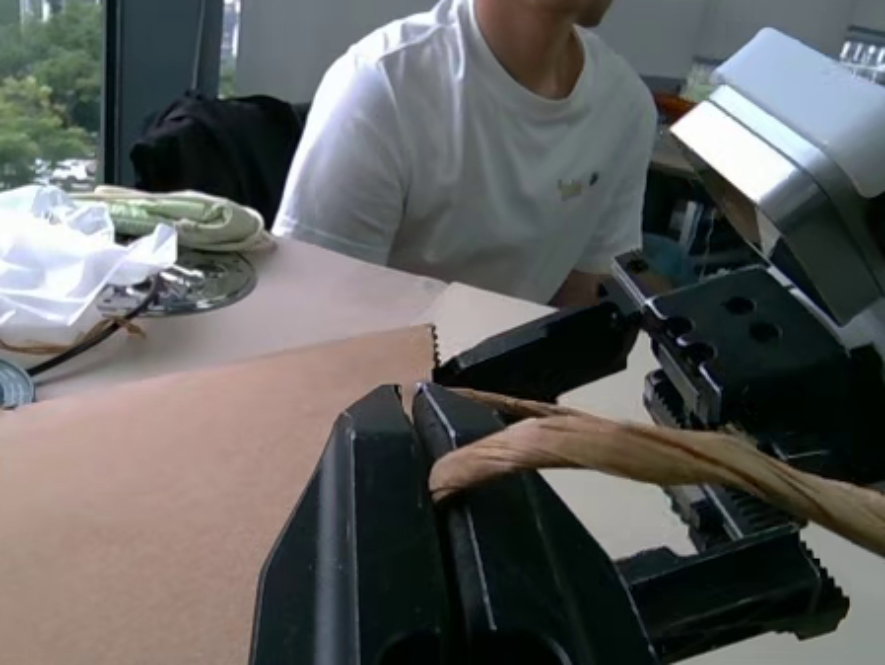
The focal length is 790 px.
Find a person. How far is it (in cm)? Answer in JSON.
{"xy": [505, 133], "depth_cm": 81.7}
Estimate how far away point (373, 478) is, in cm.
6.9
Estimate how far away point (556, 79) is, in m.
0.82
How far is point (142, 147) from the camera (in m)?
0.89
